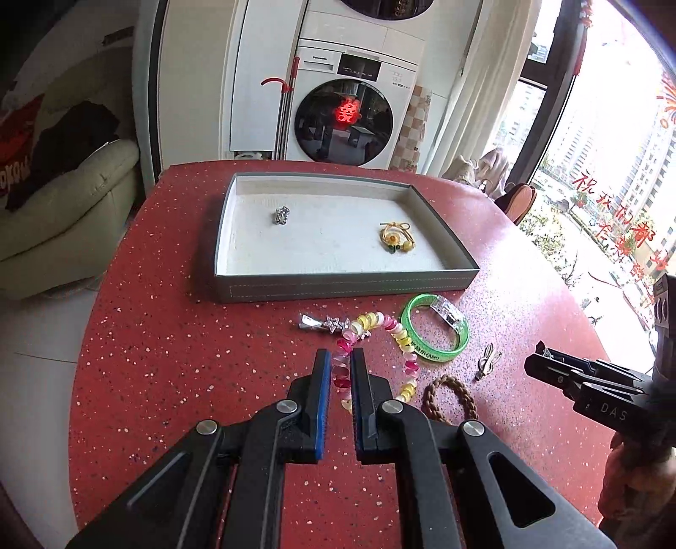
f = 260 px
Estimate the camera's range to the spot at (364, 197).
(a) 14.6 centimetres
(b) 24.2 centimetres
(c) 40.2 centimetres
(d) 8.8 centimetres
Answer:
(c)
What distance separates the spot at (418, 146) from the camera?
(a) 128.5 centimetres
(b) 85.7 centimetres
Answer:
(a)
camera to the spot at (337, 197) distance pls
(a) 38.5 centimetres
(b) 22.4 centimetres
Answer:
(a)
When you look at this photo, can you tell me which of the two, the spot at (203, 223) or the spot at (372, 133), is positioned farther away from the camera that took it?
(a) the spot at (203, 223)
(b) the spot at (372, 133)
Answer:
(b)
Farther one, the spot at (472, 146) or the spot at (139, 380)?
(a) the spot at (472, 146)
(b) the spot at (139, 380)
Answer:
(a)
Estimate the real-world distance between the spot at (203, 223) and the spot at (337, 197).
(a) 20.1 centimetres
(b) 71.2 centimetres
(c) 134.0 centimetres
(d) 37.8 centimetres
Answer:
(a)
